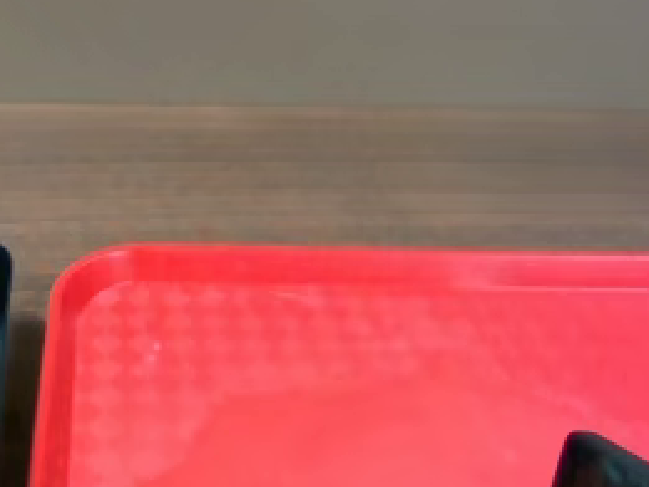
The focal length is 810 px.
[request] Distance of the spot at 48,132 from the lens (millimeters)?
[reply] Estimated at 542 mm.
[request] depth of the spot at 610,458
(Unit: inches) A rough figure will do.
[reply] It's 4 in away.
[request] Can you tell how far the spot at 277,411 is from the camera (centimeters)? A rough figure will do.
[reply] Estimated at 35 cm.
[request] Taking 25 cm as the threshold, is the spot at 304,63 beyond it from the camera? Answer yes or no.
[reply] yes
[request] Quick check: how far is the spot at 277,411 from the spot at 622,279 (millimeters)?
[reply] Somewhere around 221 mm.
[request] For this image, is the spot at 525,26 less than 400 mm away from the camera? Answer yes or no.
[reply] no
